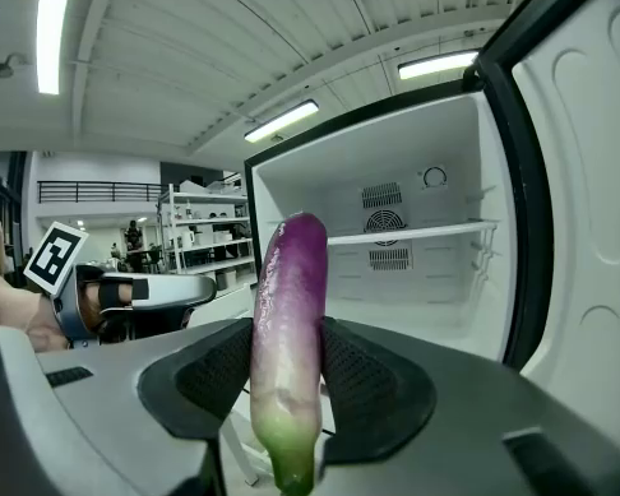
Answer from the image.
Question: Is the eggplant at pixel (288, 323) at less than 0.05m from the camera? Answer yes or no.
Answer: No.

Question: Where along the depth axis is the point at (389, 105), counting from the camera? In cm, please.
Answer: 20.2

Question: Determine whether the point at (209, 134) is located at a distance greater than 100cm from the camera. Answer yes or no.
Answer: Yes.

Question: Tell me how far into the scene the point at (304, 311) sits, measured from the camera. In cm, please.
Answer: 10.1

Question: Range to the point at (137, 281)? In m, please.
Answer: 0.131

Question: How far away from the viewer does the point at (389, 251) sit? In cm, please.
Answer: 43.6

